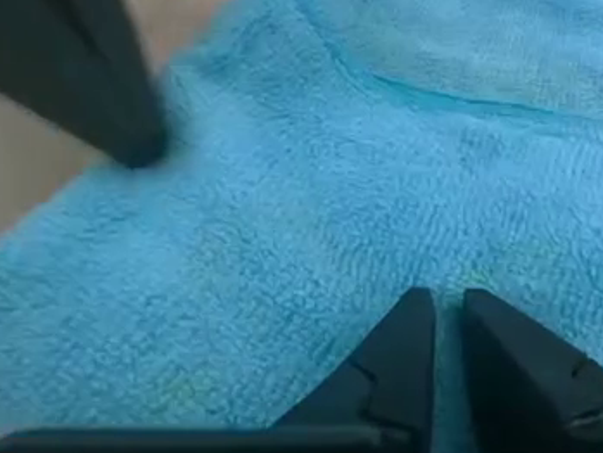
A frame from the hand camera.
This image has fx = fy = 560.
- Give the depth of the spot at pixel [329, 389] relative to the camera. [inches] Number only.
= 2.6
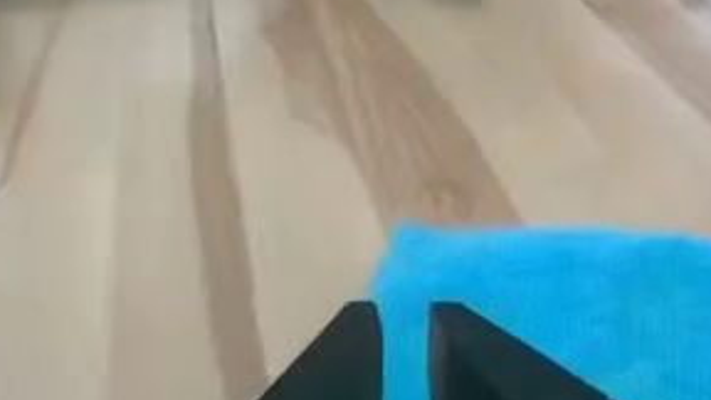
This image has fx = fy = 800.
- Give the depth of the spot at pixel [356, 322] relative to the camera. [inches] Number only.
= 3.8
